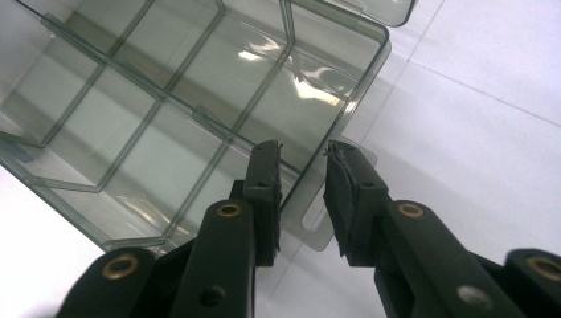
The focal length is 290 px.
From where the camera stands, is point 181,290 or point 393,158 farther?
point 393,158

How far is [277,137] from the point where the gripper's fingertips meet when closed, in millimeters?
41

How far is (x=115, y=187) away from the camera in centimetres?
15.6

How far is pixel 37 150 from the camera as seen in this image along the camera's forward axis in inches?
6.59

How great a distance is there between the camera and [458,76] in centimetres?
14.2

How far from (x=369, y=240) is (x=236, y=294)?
44 millimetres

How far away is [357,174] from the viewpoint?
0.079 m

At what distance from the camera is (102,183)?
15.8 cm

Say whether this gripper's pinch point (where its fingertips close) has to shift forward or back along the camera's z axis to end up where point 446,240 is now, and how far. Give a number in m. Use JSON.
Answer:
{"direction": "back", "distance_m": 0.052}

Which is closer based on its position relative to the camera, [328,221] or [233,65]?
[328,221]

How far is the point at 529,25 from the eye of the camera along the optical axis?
0.142 m

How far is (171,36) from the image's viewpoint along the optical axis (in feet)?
0.559

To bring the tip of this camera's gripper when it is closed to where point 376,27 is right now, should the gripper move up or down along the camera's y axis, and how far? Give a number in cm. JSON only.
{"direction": "up", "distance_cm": 5.4}

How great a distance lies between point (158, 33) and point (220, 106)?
0.211 ft

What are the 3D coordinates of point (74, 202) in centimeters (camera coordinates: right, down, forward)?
(-11.2, 2.4, 15.6)

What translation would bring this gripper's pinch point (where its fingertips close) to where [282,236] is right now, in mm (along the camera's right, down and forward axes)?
(-8, 31, 27)

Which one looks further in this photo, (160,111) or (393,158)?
(160,111)

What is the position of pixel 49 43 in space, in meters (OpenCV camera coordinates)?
(-0.148, -0.074, 0.184)

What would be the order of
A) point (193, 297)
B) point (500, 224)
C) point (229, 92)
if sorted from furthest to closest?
1. point (229, 92)
2. point (500, 224)
3. point (193, 297)

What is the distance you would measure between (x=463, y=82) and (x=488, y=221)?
67 millimetres

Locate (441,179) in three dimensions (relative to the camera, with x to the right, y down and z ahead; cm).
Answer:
(7.5, 1.0, 13.4)

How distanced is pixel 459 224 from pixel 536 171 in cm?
4.2

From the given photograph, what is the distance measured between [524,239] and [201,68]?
0.178m

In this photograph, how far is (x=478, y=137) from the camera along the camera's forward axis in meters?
0.135

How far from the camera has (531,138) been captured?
13.1cm

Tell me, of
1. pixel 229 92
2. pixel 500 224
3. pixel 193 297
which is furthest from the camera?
pixel 229 92

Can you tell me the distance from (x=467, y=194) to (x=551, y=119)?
52mm
